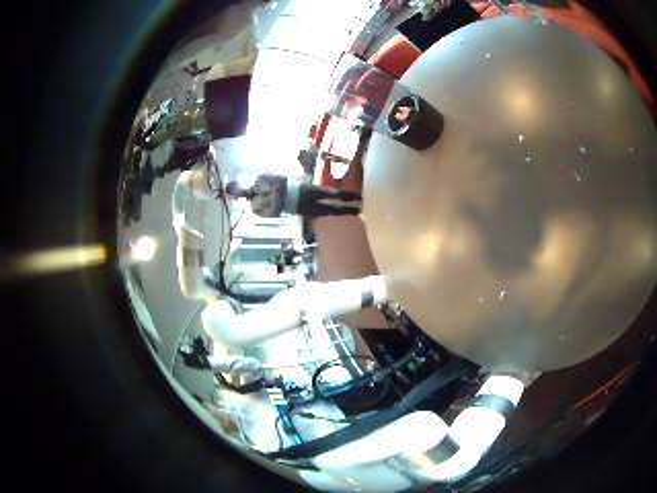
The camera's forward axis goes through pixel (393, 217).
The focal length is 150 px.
How much depth separates point column 272, row 319 from point column 339, row 329?
a. 2704 millimeters
b. 4737 millimeters
Answer: a
What's the 3D distance point column 378, row 231 to point column 272, row 319?
a. 854 millimeters
b. 406 millimeters
Answer: b
Quick one: how much further out is point column 294, row 263 than point column 487, row 153?
a. 2349 millimeters
b. 6594 millimeters
c. 3935 millimeters
d. 1402 millimeters
Answer: c
